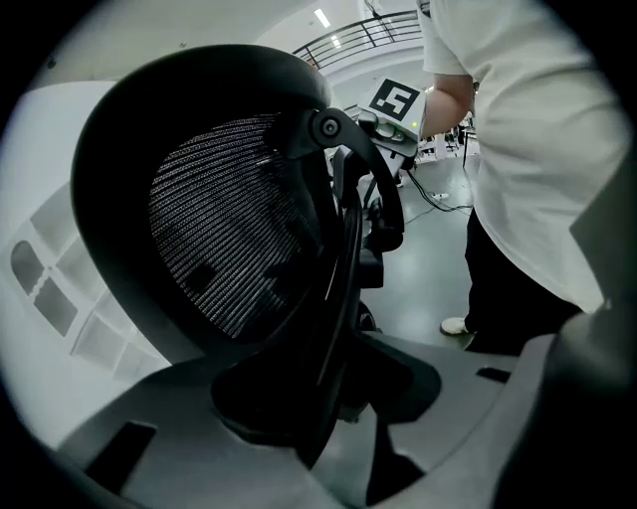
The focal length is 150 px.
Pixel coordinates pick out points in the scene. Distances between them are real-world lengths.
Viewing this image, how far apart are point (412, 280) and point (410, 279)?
0.77 inches

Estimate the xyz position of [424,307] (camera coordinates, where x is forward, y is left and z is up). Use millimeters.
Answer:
(926, -750, -392)

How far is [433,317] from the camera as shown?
843mm

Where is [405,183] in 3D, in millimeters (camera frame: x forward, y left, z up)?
(2558, -1663, 1384)

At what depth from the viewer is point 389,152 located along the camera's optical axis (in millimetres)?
187

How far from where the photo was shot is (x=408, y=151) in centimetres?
17.8

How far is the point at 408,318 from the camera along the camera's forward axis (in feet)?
3.052

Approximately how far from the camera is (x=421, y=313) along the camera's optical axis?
90.7 centimetres

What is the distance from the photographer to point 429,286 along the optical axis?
101.7 centimetres

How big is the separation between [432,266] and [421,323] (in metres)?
0.529

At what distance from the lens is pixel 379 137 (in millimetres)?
179

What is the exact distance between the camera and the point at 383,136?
17.6cm
